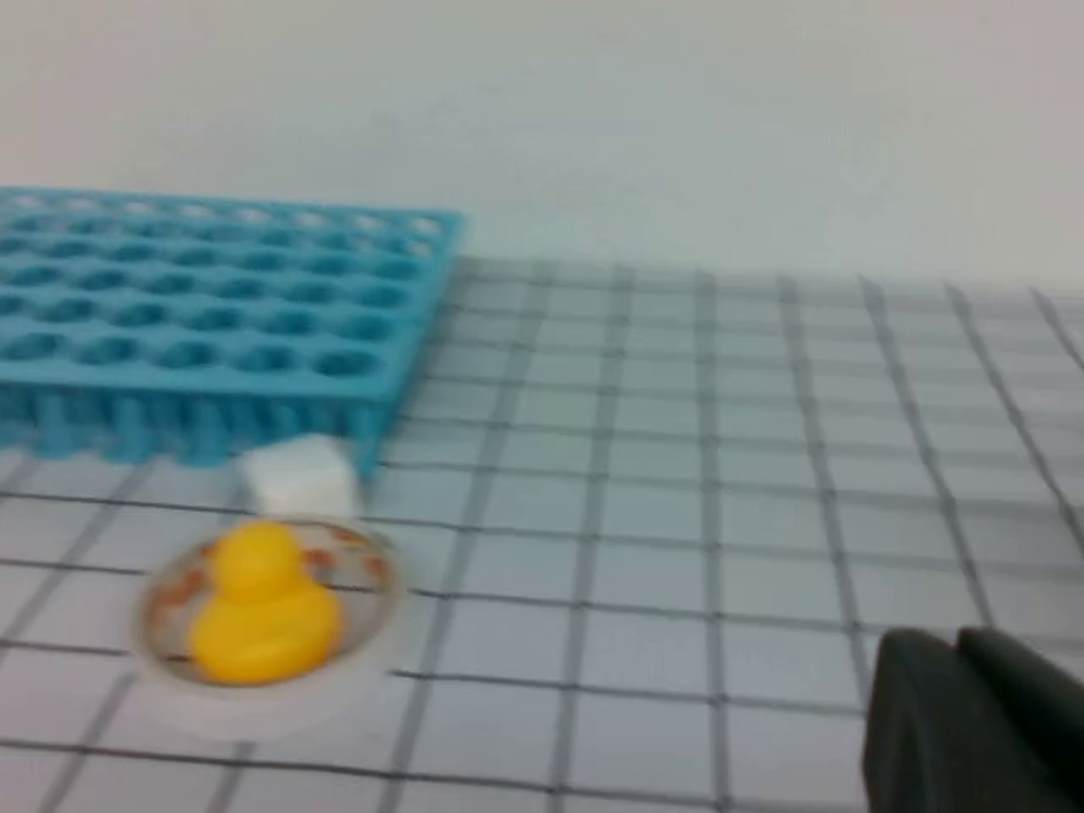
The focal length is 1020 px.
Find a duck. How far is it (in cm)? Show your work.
Position in the image: (268, 625)
Edges: (213, 550), (295, 676)
Size in the image = sqrt((295 - 213)**2 + (676 - 550)**2) = 150 px
Real size ~ 4.8 cm
Distance from the camera = focal length * real size / size in the image = 1020 * 4.8 / 150 = 32.6 cm
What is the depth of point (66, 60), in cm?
57.1
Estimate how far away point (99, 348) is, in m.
0.41
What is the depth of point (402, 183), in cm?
58.5
